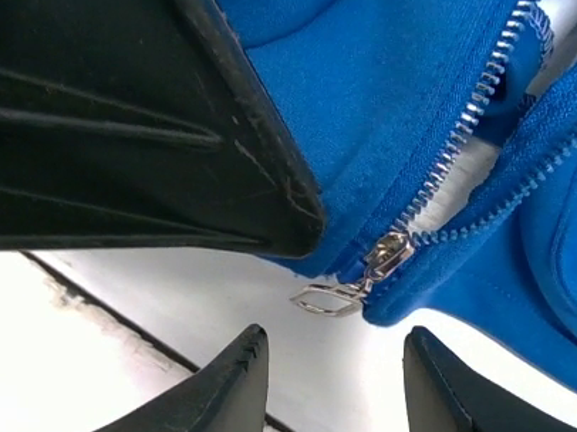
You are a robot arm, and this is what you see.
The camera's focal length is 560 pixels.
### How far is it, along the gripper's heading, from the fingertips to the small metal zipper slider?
Roughly 0.3 inches.

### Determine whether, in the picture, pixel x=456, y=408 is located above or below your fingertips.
Below.

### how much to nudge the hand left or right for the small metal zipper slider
Right 0.6 inches.

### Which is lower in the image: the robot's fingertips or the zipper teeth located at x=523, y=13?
The robot's fingertips.

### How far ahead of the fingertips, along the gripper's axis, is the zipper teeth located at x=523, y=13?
Roughly 1.7 inches.

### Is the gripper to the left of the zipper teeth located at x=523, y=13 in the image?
Yes.

